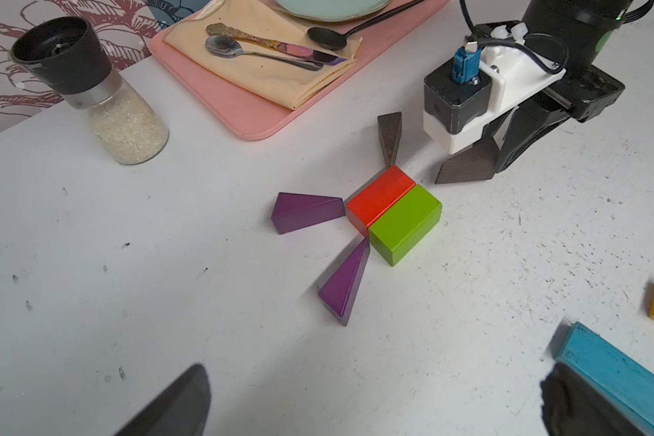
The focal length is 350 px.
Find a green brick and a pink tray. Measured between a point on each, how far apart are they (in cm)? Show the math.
Green brick: pixel (399, 229), depth ≈ 28.6 cm
Pink tray: pixel (254, 118), depth ≈ 40.3 cm
Offset in the image plane ≈ 19.1 cm
Depth offset = 40.3 - 28.6 = 11.7 cm
Distance = √(offset in the image plane² + depth offset²) = √(19.1² + 11.7²) = 22.4 cm
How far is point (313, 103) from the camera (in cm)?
40.6
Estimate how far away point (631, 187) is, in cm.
32.8
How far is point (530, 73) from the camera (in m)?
0.217
